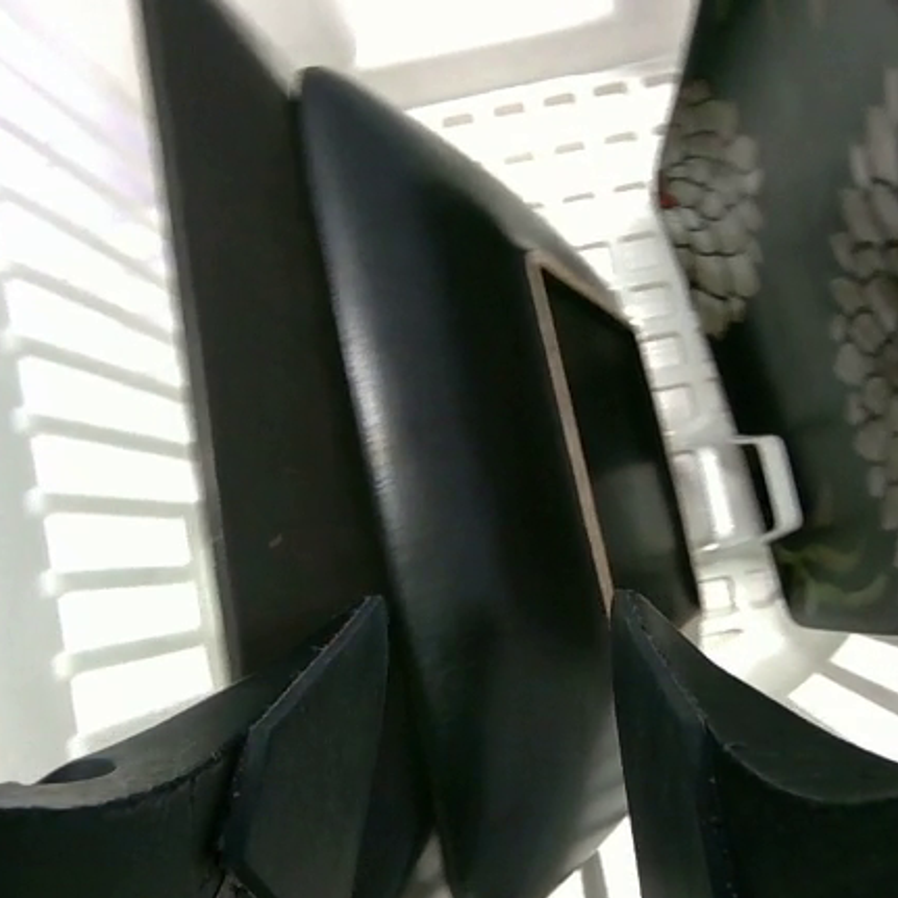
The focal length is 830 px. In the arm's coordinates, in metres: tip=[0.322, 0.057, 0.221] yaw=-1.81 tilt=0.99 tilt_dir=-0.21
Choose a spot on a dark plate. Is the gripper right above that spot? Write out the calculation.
Dark plate: pixel (459, 396)
Spot straight below the gripper: (502, 611)
Gap right in the image: about -0.008 m
Gap up in the image: about 0.042 m
Image right, in the arm's axes = (cos(yaw), sin(yaw)) = (cos(-1.81), sin(-1.81)) = (-0.237, -0.972)
Image up, in the arm's axes = (-sin(yaw), cos(yaw)) = (0.972, -0.237)
Move = gap right * image right + gap up * image up = -0.008 * (-0.237, -0.972) + 0.042 * (0.972, -0.237) = (0.043, -0.002) m
New position = tip + move = (0.322, 0.057) + (0.043, -0.002) = (0.365, 0.055) m
Length of the move = sqrt(0.043^2 + (-0.002)^2) = 0.043 m
Lined up (within 0.02 m)? 0.043 >= 0.02, so no
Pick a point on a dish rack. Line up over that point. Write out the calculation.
Dish rack: pixel (32, 415)
Spot straight below the gripper: (502, 611)
Gap right in the image: about -0.130 m
Gap up in the image: about 0.053 m
Image right, in the arm's axes = (cos(yaw), sin(yaw)) = (cos(-1.81), sin(-1.81)) = (-0.237, -0.972)
Image up, in the arm's axes = (-sin(yaw), cos(yaw)) = (0.972, -0.237)
Move = gap right * image right + gap up * image up = -0.130 * (-0.237, -0.972) + 0.053 * (0.972, -0.237) = (0.082, 0.114) m
New position = tip + move = (0.322, 0.057) + (0.082, 0.114) = (0.404, 0.171) m
Length of the move = sqrt(0.082^2 + 0.114^2) = 0.140 m
Lined up before moving (within 0.02 m)? 0.140 >= 0.02, so no
